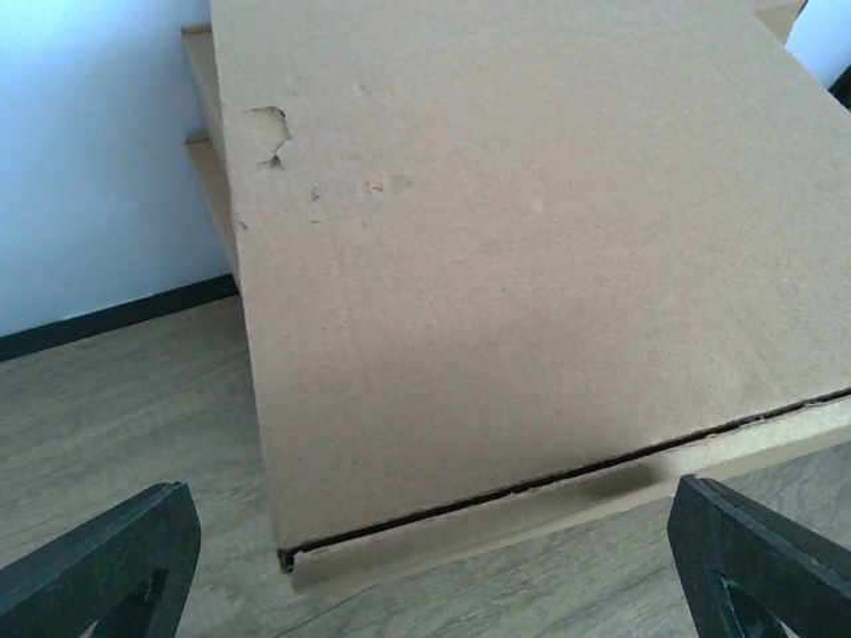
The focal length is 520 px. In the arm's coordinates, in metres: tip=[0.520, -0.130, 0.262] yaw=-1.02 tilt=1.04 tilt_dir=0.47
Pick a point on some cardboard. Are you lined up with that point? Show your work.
Cardboard: at (541, 242)
Where the gripper would land if lowered straight down: (434, 513)
Offset right in the image ≈ 0.025 m
Offset up in the image ≈ 0.062 m
Image right, in the arm's axes = (cos(yaw), sin(yaw)) = (cos(-1.02), sin(-1.02)) = (0.523, -0.852)
Image up, in the arm's axes = (-sin(yaw), cos(yaw)) = (0.852, 0.523)
Move = offset right · image right + offset up · image up = 0.025 · (0.523, -0.852) + 0.062 · (0.852, 0.523) = (0.066, 0.011) m
New position = tip + move = (0.520, -0.130) + (0.066, 0.011) = (0.586, -0.119) m
Length of the move = √(0.066² + 0.011²) = 0.067 m
Lined up (within 0.02 m)? 0.067 ≥ 0.02, so no
